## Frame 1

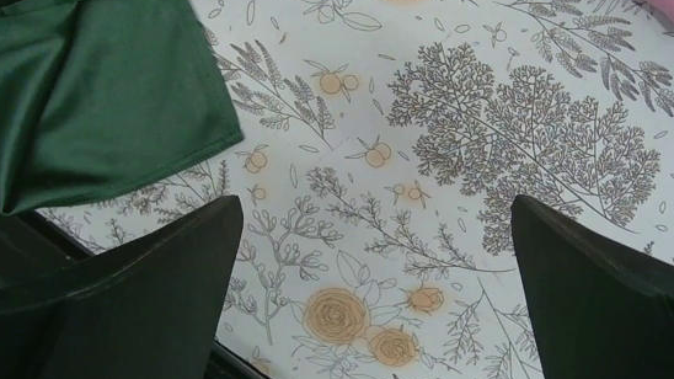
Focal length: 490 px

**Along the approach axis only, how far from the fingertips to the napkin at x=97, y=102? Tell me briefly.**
Estimated 11 cm.

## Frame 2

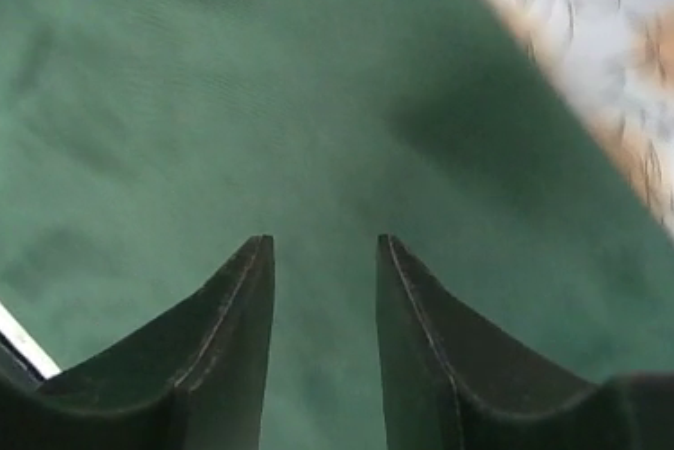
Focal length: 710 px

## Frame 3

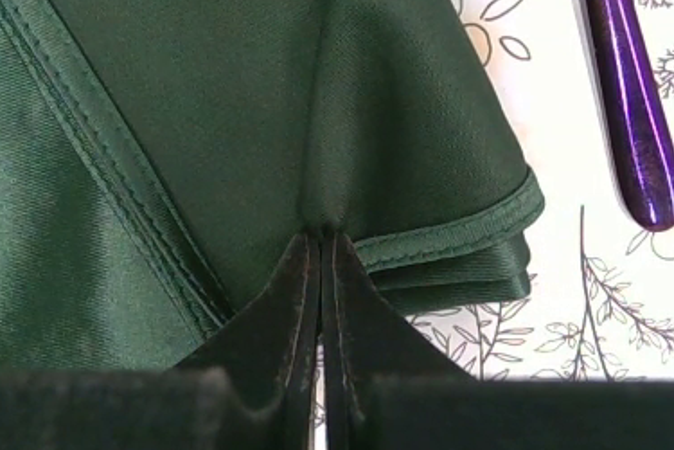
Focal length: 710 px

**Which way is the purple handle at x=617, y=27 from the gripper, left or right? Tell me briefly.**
Right!

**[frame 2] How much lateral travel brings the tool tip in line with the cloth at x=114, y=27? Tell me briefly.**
For the cloth at x=114, y=27: 7 cm left.

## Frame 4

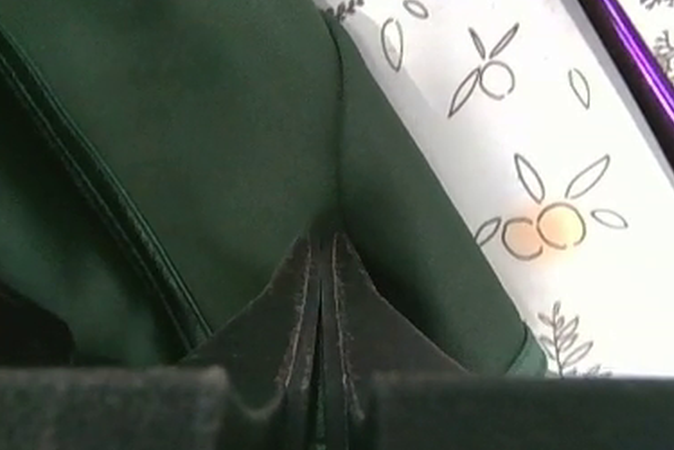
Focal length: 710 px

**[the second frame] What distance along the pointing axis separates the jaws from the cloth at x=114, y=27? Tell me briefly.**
Roughly 9 cm ahead of the tips.

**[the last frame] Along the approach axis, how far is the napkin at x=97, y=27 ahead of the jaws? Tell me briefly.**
Around 3 cm forward.

